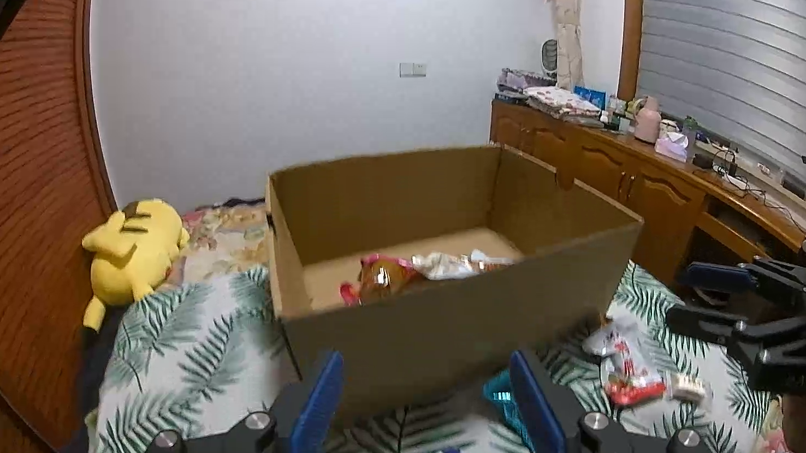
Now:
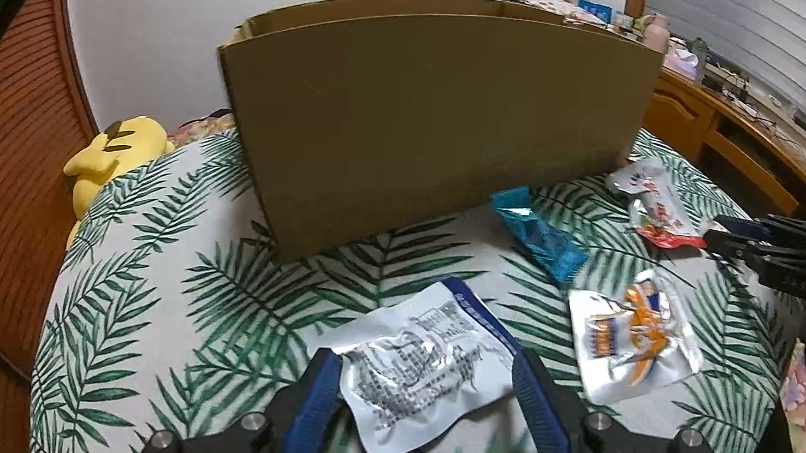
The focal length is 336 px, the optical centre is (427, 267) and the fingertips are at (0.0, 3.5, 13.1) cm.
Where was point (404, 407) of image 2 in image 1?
out of view
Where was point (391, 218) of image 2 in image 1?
[406, 392]
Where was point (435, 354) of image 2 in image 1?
out of view
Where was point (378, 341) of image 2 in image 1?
out of view
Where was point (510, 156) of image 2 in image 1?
[499, 344]
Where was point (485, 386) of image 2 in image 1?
out of view
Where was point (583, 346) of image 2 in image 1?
out of view
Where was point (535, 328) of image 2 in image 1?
out of view
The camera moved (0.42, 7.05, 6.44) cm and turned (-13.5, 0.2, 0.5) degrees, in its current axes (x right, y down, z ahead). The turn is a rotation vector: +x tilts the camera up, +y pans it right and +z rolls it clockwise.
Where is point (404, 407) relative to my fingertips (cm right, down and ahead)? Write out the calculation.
Match in image 1: out of view, so can't triangulate
Estimated depth ~ 12.1 cm
Right of the camera ~ -0.9 cm
Down from the camera ~ 5.4 cm
From the fingertips = (right, down, depth) - fingertips = (-0.9, 5.4, 12.1) - (0.0, 3.5, 13.1) = (-0.9, 1.9, -1.0) cm
Between the fingers? maybe
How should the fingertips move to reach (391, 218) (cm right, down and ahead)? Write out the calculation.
Match in image 1: (406, 392)
Lens distortion: too large to triangulate
Estimated depth ~ 19.1 cm
Right of the camera = (x - centre x) * depth / focal length = (391 - 427) * 19.1 / 336 = -2.0 cm
Down from the camera = (y - centre y) * depth / focal length = (218 - 267) * 19.1 / 336 = -2.8 cm
From the fingertips = (right, down, depth) - fingertips = (-2.0, -2.8, 19.1) - (0.0, 3.5, 13.1) = (-2.0, -6.3, 6.0) cm
Between the fingers? no
